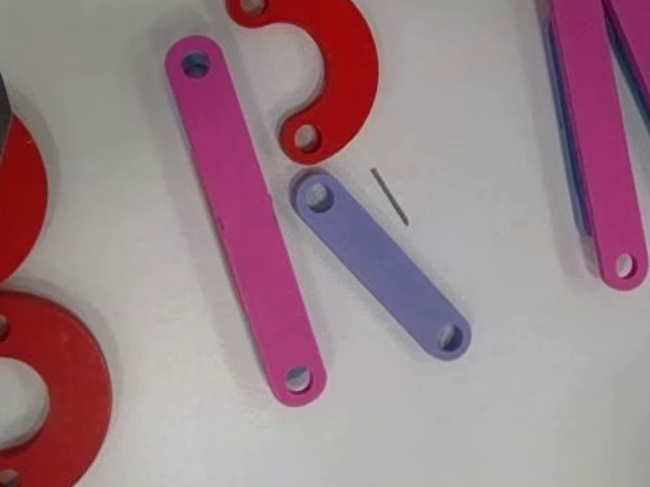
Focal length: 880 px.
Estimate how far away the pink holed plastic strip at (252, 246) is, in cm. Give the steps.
Actual size ≈ 13.1 cm
Edge pixels: (185, 38), (304, 403)
Size in the image = sqrt((304 - 185)^2 + (403 - 38)^2) = 384 px
Depth = focal length * actual size / size in the image = 880 * 13.1 / 384 = 30.0 cm
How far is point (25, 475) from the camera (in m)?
0.28
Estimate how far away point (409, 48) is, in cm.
31.9
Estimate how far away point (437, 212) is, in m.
0.32
